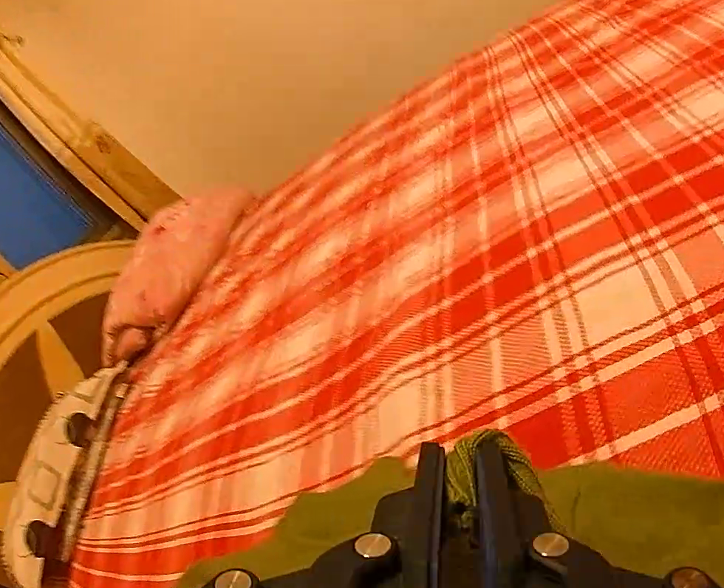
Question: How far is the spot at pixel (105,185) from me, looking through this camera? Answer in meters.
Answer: 1.462

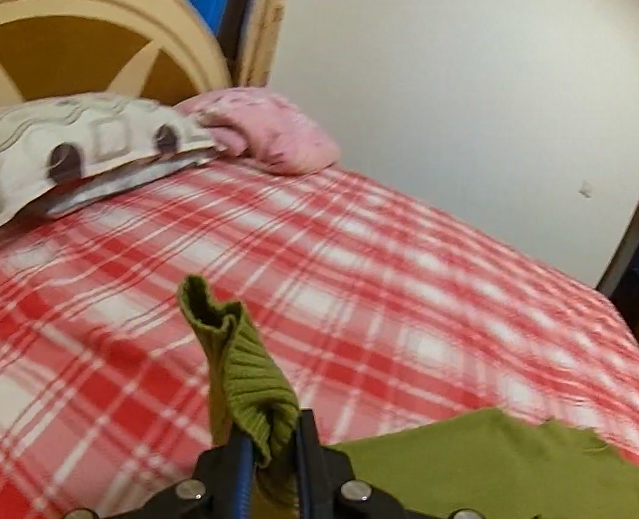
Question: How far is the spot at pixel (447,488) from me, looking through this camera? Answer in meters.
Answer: 0.246

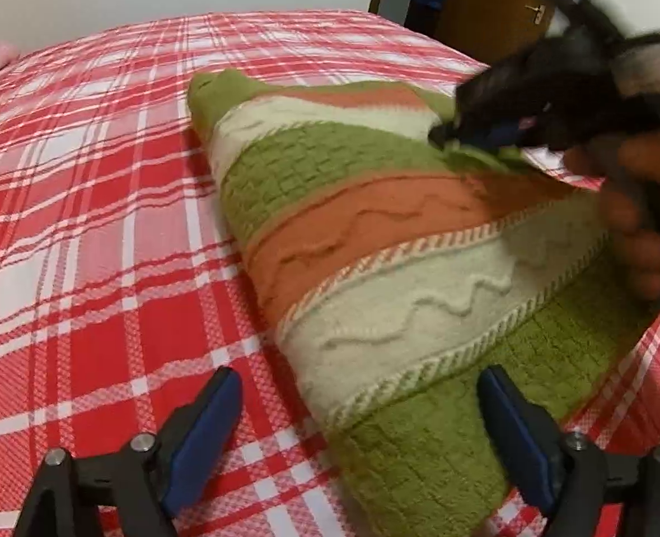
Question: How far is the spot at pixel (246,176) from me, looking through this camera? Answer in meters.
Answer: 0.145

